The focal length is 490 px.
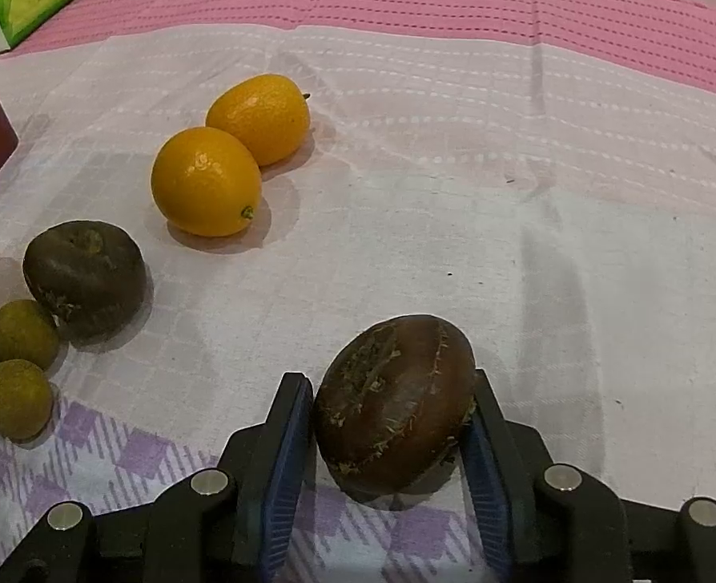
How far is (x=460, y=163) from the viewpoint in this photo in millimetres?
179

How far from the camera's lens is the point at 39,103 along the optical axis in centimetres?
25.2

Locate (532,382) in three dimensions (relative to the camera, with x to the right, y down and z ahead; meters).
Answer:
(0.046, 0.025, 0.125)

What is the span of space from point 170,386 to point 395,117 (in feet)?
0.458

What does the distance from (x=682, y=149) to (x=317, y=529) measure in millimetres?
208

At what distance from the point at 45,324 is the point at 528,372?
0.474ft

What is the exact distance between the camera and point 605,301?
0.452 feet

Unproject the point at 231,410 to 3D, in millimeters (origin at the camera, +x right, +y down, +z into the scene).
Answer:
(-34, 32, 129)

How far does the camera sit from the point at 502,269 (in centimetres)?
14.8

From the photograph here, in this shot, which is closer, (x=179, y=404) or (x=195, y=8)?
(x=179, y=404)

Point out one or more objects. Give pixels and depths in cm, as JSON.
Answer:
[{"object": "dark brown fruit", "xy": [396, 401], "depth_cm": 9.6}, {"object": "tablecloth", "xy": [665, 239], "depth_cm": 15.0}]

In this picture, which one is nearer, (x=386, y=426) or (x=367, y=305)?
(x=386, y=426)

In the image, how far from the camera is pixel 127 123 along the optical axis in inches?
8.61

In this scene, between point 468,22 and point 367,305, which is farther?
point 468,22

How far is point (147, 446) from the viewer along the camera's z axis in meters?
0.123

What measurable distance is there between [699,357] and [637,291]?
0.097 feet

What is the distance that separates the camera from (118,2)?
357 mm

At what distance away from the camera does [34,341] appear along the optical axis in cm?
12.9
